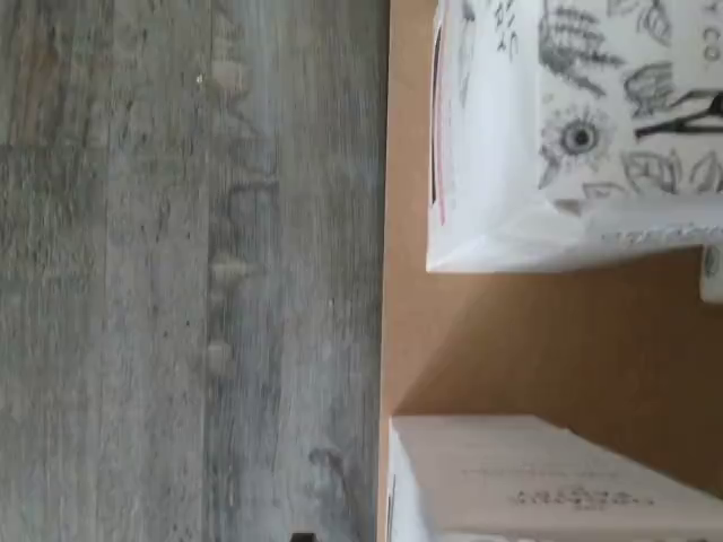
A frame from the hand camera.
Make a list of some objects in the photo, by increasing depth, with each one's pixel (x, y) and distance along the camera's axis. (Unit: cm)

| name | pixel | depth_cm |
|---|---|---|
| white illustrated package | [566, 133] | 13.0 |
| white box | [452, 479] | 16.9 |

